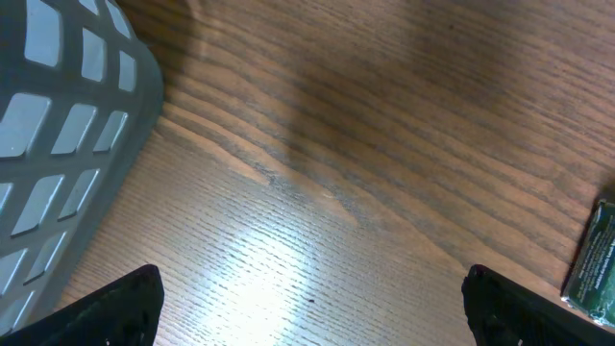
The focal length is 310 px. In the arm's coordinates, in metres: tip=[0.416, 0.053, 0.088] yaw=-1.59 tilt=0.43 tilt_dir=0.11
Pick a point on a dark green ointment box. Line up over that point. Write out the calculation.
Dark green ointment box: pixel (588, 296)
Going straight down, the gripper lands at: (318, 223)
Error right in the picture ≈ 0.151 m
Error up in the picture ≈ -0.034 m
Picture right, in the arm's axes = (cos(yaw), sin(yaw)) = (cos(-1.59), sin(-1.59)) = (-0.019, -1.000)
Picture up, in the arm's axes = (-sin(yaw), cos(yaw)) = (1.000, -0.019)
Move = error right · picture right + error up · picture up = 0.151 · (-0.019, -1.000) + (-0.034) · (1.000, -0.019) = (-0.037, -0.150) m
Goal = tip + move = (0.416, 0.053) + (-0.037, -0.150) = (0.379, -0.097) m
Distance to move = √((-0.037)² + (-0.150)²) = 0.154 m
Lined up before moving (within 0.02 m)? 0.154 ≥ 0.02, so no
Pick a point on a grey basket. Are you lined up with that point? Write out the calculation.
Grey basket: pixel (82, 81)
Going straight down, the gripper lands at: (318, 223)
Error right in the picture ≈ -0.090 m
Error up in the picture ≈ 0.068 m
Picture right, in the arm's axes = (cos(yaw), sin(yaw)) = (cos(-1.59), sin(-1.59)) = (-0.019, -1.000)
Picture up, in the arm's axes = (-sin(yaw), cos(yaw)) = (1.000, -0.019)
Move = error right · picture right + error up · picture up = -0.090 · (-0.019, -1.000) + 0.068 · (1.000, -0.019) = (0.070, 0.089) m
Goal = tip + move = (0.416, 0.053) + (0.070, 0.089) = (0.486, 0.142) m
Distance to move = √(0.070² + 0.089²) = 0.113 m
Lined up (within 0.02 m)? 0.113 ≥ 0.02, so no
